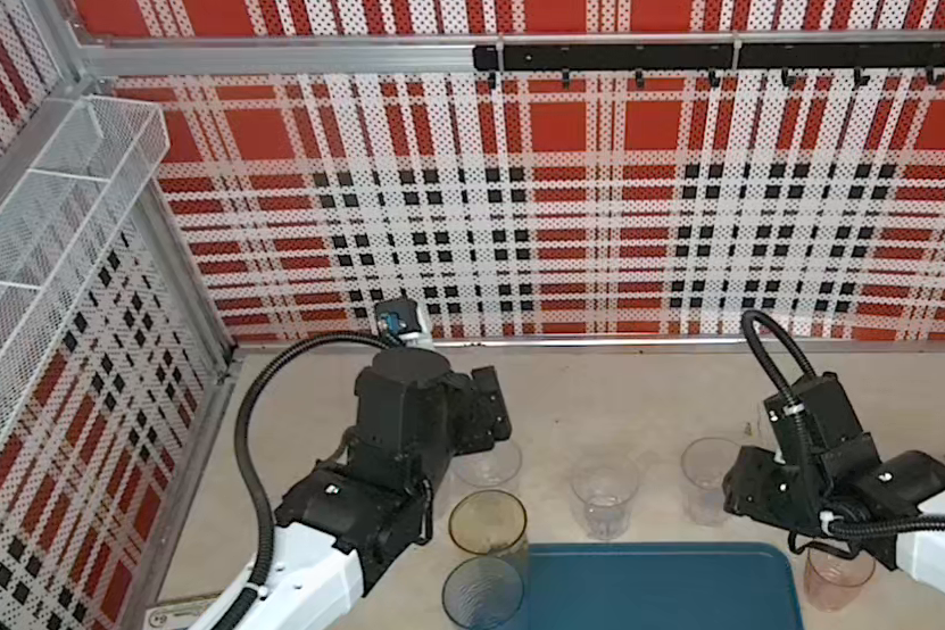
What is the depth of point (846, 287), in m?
1.220
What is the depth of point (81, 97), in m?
0.886
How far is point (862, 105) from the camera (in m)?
0.993
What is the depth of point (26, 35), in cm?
85.9
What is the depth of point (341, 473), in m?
0.616
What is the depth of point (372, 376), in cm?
58.4
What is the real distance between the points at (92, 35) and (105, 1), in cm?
4.0
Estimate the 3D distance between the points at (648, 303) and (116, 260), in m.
0.712
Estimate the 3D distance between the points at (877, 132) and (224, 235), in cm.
85.3
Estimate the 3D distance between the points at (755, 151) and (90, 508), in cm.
90.2
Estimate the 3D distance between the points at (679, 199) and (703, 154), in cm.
7.4
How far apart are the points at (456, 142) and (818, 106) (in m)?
0.439
